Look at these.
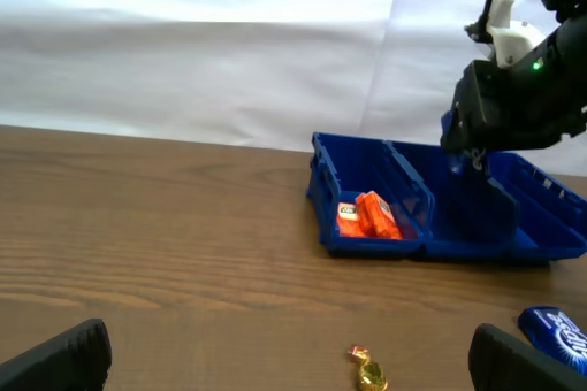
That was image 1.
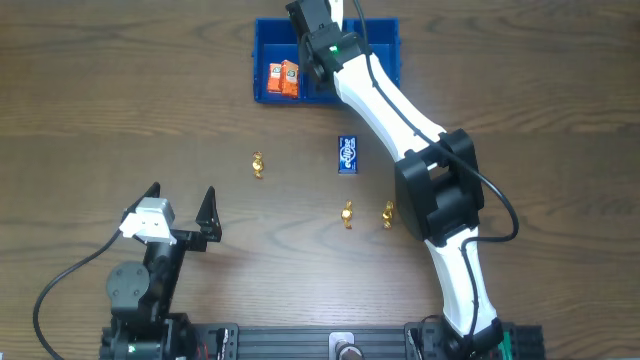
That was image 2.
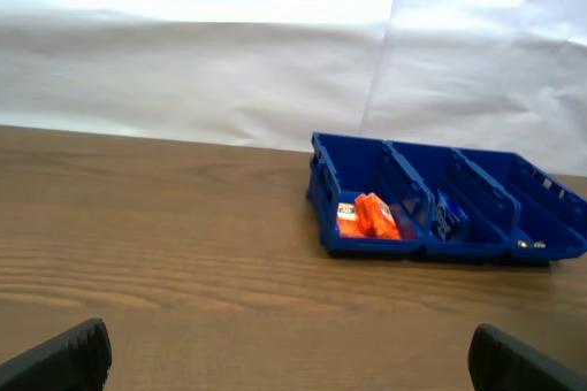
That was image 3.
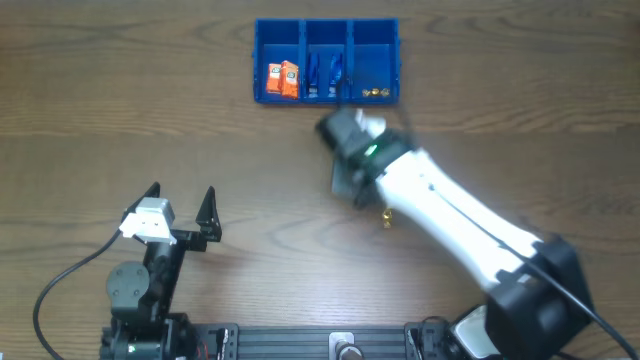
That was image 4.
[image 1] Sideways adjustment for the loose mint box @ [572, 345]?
Around 0.226 metres to the right.
